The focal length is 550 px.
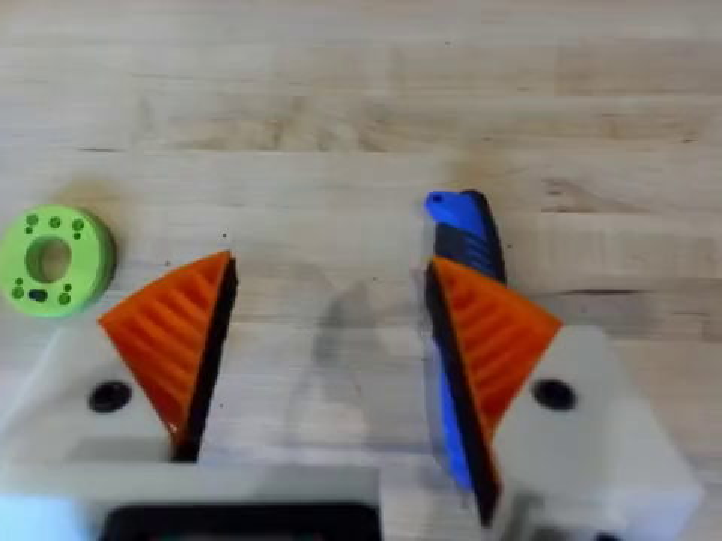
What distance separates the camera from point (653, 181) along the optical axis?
0.423 metres

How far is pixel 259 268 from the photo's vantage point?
1.385ft

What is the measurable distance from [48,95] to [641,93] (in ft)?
1.568

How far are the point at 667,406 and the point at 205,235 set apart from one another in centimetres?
35.7

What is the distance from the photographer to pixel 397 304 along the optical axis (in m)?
0.416

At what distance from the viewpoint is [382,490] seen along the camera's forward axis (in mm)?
399

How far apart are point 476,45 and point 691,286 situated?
24.0 cm

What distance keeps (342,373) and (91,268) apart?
0.677 ft

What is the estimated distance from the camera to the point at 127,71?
1.472ft

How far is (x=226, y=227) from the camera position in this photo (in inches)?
16.82

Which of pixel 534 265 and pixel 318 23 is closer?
pixel 534 265

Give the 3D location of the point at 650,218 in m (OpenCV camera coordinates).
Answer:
(0.210, -0.038, 0.419)

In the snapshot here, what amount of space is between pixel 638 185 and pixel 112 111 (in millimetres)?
418

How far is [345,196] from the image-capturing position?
1.405ft

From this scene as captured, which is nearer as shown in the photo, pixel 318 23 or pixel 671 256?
pixel 671 256

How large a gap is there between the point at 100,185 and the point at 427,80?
27.8 cm

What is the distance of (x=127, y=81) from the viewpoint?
44.7 cm

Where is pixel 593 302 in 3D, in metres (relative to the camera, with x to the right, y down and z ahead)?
(0.167, 0.023, 0.412)

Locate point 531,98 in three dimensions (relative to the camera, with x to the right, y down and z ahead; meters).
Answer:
(0.131, -0.133, 0.435)

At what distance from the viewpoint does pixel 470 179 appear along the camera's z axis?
0.427 meters
